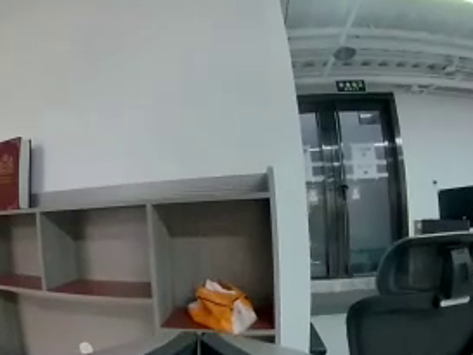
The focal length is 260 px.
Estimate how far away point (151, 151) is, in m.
0.680
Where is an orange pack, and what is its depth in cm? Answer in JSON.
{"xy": [222, 307], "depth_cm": 51.9}
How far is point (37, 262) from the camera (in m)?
0.754
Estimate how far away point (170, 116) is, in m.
0.671
